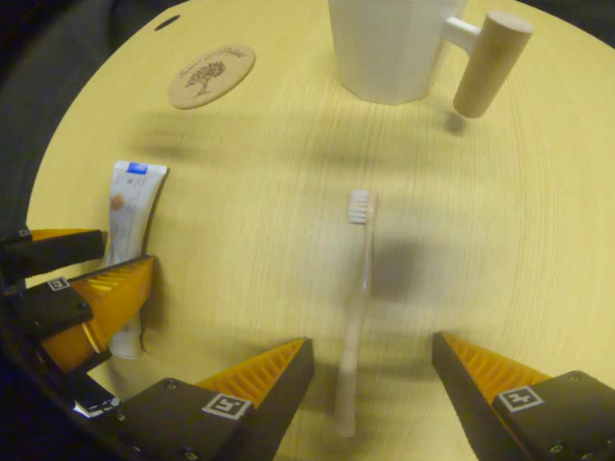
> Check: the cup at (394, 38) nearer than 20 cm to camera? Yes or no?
Yes.
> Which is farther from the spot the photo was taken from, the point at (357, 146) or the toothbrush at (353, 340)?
That's the point at (357, 146).
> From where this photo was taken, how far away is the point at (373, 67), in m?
Maybe 0.141 m.
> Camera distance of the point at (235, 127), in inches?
It's about 7.8 in away.
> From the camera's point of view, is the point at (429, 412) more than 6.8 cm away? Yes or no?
Yes.
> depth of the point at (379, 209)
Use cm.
The camera is 16.3 cm from the point at (379, 209).
